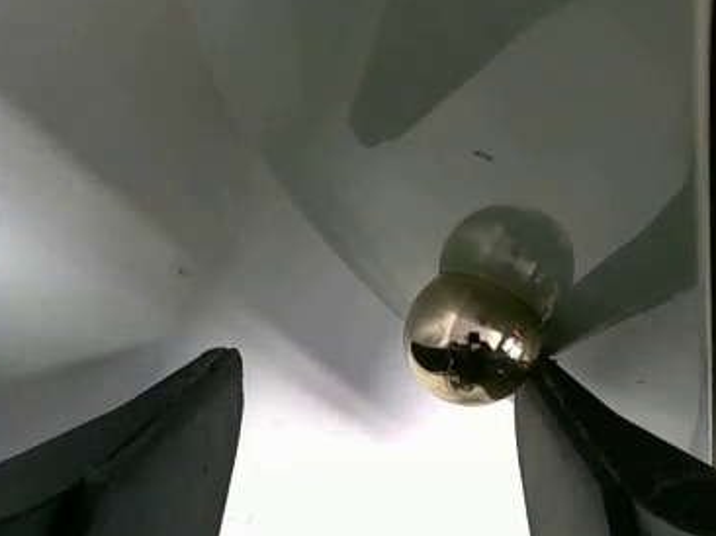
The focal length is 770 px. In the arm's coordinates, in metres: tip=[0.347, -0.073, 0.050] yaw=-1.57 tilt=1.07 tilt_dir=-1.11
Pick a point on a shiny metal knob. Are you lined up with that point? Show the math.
Shiny metal knob: at (472, 337)
Where the gripper would land, going straight down: (223, 312)
Gap right in the picture ≈ -0.009 m, ignoring height (the point only appears right of the landing spot because of the viewpoint)
Gap up in the picture ≈ 0.020 m, ignoring height (the point only appears below the landing spot because of the viewpoint)
Picture right, in the arm's axes = (cos(yaw), sin(yaw)) = (cos(-1.57), sin(-1.57)) = (0.001, -1.000)
Picture up, in the arm's axes = (-sin(yaw), cos(yaw)) = (1.000, 0.001)
Move = gap right * picture right + gap up * picture up = -0.009 * (0.001, -1.000) + 0.020 * (1.000, 0.001) = (0.020, 0.009) m
Target = tip + move = (0.347, -0.073) + (0.020, 0.009) = (0.367, -0.064) m
Length of the move = sqrt(0.020^2 + 0.009^2) = 0.022 m
Lined up (within 0.02 m)? 0.022 >= 0.02, so no
